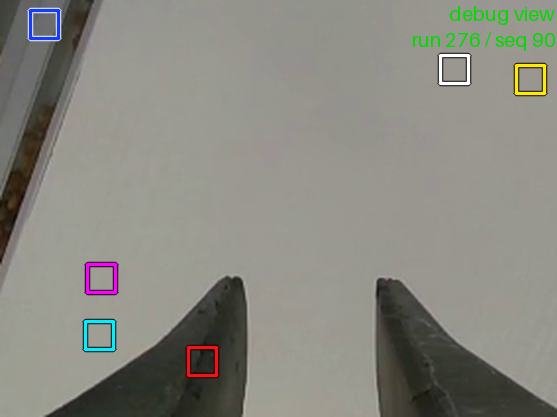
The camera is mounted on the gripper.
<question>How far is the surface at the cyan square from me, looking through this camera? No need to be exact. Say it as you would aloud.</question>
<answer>Twenty-seven centimetres</answer>
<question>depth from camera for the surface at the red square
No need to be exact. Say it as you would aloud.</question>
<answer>Ten centimetres</answer>
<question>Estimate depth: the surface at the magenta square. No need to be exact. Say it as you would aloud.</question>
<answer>Twenty-seven centimetres</answer>
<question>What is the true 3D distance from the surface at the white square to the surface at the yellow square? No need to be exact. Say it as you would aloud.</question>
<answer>Three centimetres</answer>
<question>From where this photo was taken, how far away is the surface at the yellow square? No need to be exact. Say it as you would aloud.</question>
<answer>Twenty-six centimetres</answer>
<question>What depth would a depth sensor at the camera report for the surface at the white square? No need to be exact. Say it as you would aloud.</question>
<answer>Twenty-six centimetres</answer>
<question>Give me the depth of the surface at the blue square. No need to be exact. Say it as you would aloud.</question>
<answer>Twenty-nine centimetres</answer>
